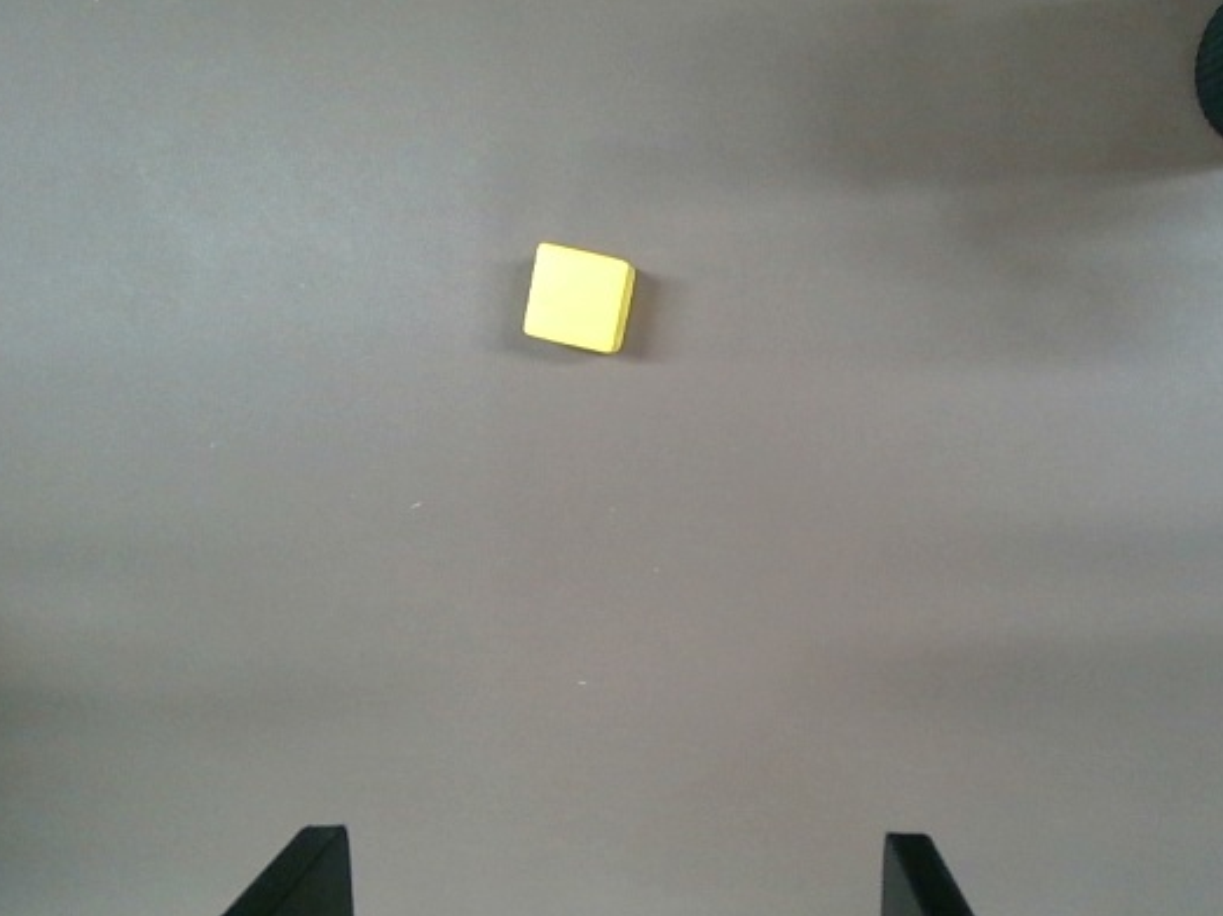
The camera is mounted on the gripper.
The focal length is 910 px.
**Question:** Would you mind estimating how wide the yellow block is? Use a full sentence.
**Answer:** The width of the yellow block is 56 mm.

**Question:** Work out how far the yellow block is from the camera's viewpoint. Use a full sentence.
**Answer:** The estimated depth of the yellow block from the camera is 488 mm.

